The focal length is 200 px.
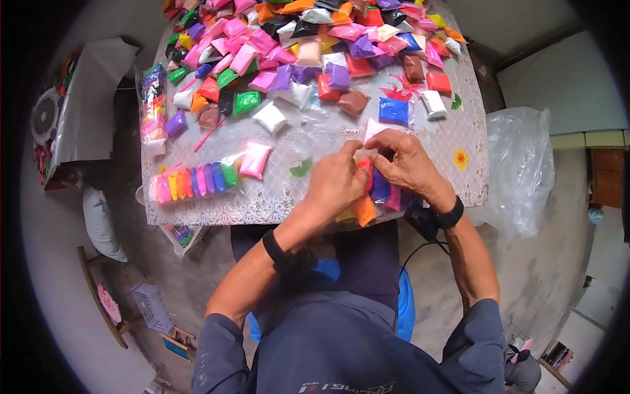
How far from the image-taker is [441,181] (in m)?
0.26

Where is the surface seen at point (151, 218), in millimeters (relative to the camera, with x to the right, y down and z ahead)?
(-482, 58, 388)

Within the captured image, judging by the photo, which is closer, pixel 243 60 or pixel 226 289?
pixel 226 289

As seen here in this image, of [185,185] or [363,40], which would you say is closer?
[363,40]

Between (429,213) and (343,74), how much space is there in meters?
0.29

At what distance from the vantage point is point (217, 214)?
1.277ft

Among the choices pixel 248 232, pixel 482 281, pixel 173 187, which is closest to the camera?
pixel 482 281

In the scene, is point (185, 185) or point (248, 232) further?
point (248, 232)

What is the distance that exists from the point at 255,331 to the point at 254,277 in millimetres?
465

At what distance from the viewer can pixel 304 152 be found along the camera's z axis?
0.38 meters

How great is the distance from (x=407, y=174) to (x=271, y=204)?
26.0 centimetres

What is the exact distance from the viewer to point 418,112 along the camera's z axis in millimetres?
375

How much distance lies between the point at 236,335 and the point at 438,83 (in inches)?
23.52

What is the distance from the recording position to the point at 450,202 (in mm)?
256

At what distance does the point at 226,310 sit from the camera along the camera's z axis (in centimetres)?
23.8

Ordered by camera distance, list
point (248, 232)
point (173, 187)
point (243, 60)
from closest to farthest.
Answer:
point (243, 60) < point (173, 187) < point (248, 232)

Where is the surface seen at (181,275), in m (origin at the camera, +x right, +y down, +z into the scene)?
(-0.963, 0.512, 0.991)

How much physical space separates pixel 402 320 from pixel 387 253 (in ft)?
0.89

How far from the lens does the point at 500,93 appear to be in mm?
914

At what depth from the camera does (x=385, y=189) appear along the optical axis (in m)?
0.37

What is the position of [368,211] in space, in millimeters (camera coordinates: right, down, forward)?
(74, 27, 369)

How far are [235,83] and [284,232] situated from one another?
0.33m

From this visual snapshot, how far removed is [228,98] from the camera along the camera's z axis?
33.6cm
